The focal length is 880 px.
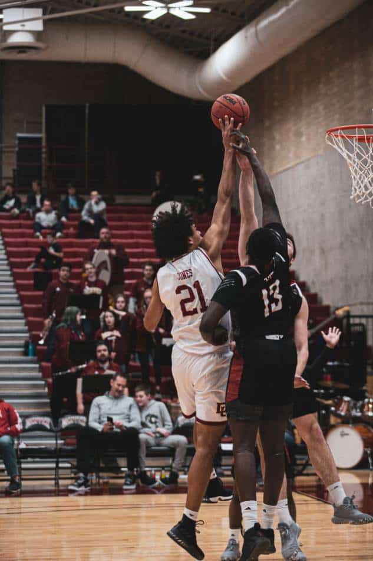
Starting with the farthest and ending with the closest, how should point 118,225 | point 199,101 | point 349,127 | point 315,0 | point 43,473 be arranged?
point 199,101
point 118,225
point 315,0
point 43,473
point 349,127

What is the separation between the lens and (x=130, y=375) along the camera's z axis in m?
12.7

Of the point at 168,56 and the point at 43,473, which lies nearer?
the point at 43,473

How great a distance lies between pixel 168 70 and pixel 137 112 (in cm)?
325

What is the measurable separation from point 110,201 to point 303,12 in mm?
7865

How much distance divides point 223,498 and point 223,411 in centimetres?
84

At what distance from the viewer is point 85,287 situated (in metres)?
13.7

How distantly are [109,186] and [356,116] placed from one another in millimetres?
8447

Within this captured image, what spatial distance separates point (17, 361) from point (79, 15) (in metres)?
8.72

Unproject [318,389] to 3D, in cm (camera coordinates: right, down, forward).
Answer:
(173, 142, 1145)

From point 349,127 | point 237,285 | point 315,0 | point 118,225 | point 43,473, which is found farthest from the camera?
point 118,225

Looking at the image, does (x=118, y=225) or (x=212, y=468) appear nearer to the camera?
(x=212, y=468)

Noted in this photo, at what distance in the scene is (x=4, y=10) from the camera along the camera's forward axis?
612 inches

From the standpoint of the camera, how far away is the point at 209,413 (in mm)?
4859

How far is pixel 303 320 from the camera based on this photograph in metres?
5.46

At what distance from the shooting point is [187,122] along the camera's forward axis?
21812mm

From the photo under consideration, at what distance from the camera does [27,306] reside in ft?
49.0

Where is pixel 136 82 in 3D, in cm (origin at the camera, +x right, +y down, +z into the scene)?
(-132, -519, 2305)

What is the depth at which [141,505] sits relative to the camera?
27.9ft

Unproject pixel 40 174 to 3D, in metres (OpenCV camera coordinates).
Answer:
(-3.62, -2.62, 21.67)

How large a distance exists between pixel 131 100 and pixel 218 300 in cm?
1919

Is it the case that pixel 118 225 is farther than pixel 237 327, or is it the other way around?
pixel 118 225

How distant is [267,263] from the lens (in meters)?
4.69
